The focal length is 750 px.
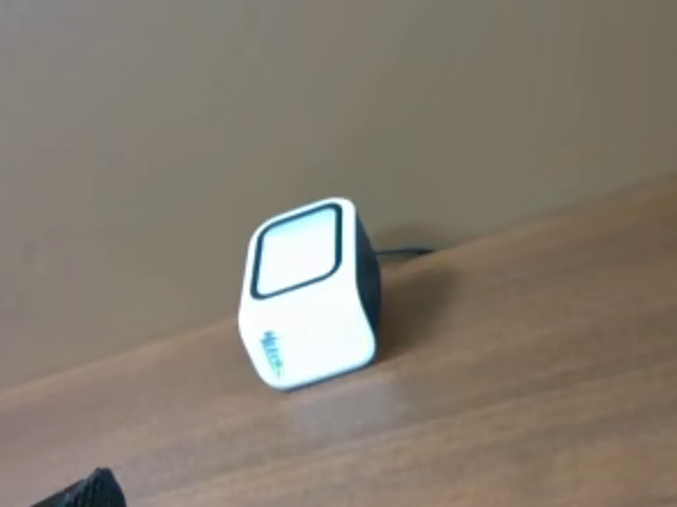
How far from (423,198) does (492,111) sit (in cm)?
9.5

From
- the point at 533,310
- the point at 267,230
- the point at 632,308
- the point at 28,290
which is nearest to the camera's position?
the point at 632,308

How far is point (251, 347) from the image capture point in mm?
534

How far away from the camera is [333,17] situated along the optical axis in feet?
1.869

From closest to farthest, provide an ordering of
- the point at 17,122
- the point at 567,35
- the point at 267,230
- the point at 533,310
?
the point at 533,310, the point at 567,35, the point at 267,230, the point at 17,122

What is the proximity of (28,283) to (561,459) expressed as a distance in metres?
0.540

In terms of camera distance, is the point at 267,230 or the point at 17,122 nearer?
the point at 267,230

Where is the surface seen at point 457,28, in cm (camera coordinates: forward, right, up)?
(55.4, 9.1, 17.0)

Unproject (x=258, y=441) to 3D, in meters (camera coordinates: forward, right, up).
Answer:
(0.506, -0.049, -0.123)

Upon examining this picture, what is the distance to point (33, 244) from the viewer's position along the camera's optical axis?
71.2cm

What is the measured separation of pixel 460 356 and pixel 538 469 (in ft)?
0.431

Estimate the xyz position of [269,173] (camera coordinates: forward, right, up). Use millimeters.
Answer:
(640, -53, 67)

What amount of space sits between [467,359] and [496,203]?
0.183m

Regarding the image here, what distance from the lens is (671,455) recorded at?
32.8cm

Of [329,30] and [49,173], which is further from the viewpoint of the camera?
[49,173]

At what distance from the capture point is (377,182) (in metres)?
0.626

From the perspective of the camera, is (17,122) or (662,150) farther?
(17,122)

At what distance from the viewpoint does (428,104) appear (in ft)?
1.926

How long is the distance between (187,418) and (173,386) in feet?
0.212

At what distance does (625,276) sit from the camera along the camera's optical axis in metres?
0.478

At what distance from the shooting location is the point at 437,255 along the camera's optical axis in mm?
637

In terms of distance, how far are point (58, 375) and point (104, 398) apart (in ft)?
0.365

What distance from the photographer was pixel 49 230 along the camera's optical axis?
70.3cm
